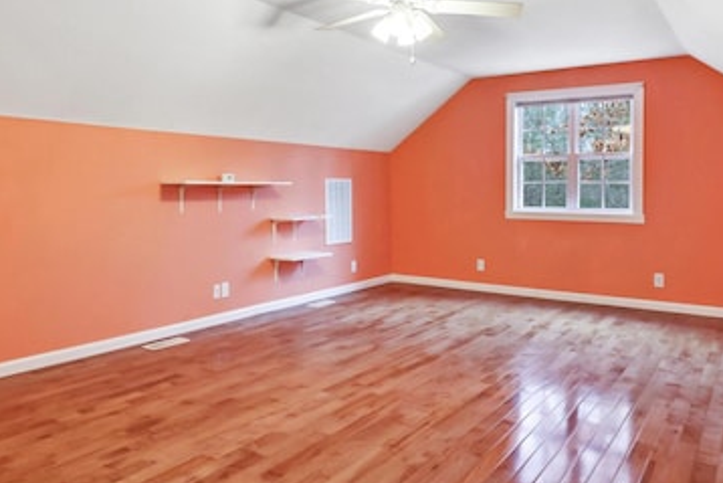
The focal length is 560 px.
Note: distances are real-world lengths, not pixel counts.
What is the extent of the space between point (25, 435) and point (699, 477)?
326 cm

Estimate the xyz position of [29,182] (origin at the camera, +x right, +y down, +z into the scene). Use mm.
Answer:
(-2353, -425, 3933)

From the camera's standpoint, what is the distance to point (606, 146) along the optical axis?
601 cm

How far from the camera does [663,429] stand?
122 inches

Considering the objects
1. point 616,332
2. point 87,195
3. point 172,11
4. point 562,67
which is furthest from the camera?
point 562,67

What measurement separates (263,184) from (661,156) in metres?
4.00

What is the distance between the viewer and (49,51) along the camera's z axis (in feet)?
11.4

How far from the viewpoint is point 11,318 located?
3908mm

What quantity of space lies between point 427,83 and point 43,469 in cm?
508

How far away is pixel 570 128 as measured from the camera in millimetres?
6200

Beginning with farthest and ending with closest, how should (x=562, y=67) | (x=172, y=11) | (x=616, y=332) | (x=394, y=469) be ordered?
(x=562, y=67)
(x=616, y=332)
(x=172, y=11)
(x=394, y=469)

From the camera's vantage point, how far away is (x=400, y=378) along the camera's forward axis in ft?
12.8

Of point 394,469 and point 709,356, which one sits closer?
point 394,469

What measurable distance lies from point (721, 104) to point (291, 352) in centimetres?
458

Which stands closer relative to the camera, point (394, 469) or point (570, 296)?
point (394, 469)

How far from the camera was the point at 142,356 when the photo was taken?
4.35m

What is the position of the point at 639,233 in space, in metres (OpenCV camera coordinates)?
(2.84, -0.10, 5.85)

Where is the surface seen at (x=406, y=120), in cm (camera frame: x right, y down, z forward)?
(55, -151, 686)

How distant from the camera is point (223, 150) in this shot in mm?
5260

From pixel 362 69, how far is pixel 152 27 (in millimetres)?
2230

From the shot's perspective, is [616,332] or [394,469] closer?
[394,469]

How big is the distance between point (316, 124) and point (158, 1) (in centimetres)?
256

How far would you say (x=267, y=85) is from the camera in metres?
4.91
